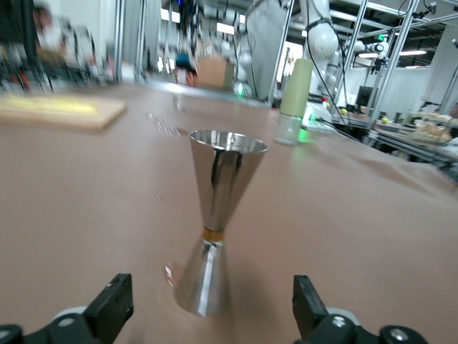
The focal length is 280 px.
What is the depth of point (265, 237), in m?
0.293
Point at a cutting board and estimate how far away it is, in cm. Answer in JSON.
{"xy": [109, 109], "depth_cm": 70.3}
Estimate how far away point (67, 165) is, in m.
0.370
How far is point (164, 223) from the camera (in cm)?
28.0
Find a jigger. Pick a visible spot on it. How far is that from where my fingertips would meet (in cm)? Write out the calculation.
Where the fingertips would meet: at (214, 280), depth: about 16.4 cm
Jigger: at (227, 158), depth: about 16.5 cm
Ahead = object depth - fingertip depth = 16.5 - 16.4 = 0.1 cm
Right of the fingertips: about 0.8 cm
Down from the fingertips: about -7.2 cm
Total distance = sqrt(ahead^2 + right^2 + down^2) = sqrt(0.1^2 + 0.8^2 + (-7.2)^2) = 7.2 cm
